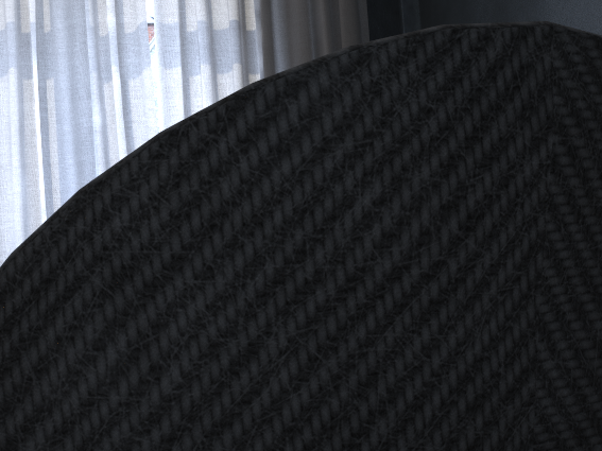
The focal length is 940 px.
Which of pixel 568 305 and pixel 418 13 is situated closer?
pixel 568 305

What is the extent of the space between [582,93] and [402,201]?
10cm

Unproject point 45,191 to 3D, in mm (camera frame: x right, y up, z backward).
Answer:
(-1011, 134, -3662)

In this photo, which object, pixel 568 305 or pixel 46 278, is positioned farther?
pixel 568 305

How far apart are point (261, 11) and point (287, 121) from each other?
3714mm

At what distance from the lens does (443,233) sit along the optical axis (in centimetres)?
37

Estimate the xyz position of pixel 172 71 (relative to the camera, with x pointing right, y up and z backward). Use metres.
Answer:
(-0.53, 0.64, -3.87)

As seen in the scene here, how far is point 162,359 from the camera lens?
0.36m

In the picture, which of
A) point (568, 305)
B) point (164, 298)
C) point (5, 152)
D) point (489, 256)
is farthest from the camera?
point (5, 152)

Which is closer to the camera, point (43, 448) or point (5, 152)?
point (43, 448)

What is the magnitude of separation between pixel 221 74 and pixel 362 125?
3.61 m

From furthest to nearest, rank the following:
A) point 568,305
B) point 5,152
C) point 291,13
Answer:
point 291,13 → point 5,152 → point 568,305

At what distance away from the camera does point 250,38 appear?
393cm

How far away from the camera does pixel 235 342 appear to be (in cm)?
36

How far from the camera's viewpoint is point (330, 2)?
162 inches

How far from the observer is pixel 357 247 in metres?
0.36

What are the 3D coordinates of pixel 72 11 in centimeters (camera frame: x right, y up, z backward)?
(-93, 87, -374)

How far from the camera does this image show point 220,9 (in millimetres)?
3912

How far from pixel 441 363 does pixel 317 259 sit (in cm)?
7

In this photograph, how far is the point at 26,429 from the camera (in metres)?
0.36

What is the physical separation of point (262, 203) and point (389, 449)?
0.36 feet

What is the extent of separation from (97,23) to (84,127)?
43cm

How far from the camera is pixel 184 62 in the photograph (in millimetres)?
3850
